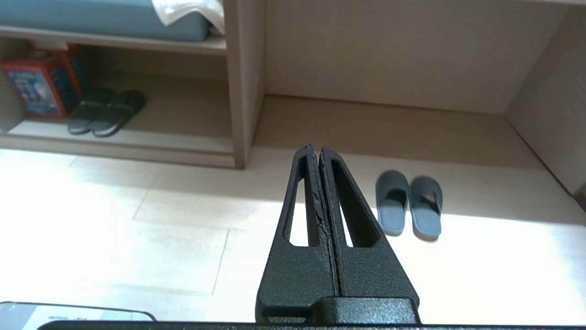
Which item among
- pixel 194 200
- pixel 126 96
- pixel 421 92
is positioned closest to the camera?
pixel 194 200

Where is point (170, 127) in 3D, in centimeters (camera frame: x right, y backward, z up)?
(-45.7, -108.6, 13.9)

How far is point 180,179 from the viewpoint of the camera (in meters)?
1.000

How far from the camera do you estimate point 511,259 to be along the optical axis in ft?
2.790

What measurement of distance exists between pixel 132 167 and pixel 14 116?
0.447m

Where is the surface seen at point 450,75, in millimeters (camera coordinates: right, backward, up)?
(696, -1308, 399)

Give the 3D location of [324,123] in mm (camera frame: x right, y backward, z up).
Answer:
(133, -1290, 183)

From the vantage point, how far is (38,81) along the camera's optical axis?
0.983m

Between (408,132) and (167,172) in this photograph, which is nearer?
(167,172)

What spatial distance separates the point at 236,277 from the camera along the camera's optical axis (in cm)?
76.6

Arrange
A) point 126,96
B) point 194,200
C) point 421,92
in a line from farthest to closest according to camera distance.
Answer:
point 421,92 → point 126,96 → point 194,200

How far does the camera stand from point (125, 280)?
73.9 cm

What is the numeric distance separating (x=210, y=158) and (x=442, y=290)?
2.668 feet

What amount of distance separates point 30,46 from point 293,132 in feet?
3.261

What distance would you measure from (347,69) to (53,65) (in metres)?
1.118

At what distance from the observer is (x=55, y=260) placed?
2.515ft

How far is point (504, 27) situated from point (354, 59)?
0.596 m

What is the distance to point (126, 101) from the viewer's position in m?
1.124

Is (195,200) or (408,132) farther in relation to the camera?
(408,132)

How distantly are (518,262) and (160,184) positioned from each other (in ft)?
3.703

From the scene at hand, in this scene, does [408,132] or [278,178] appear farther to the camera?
[408,132]

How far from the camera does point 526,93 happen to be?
4.186 ft

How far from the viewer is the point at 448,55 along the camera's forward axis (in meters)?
1.252
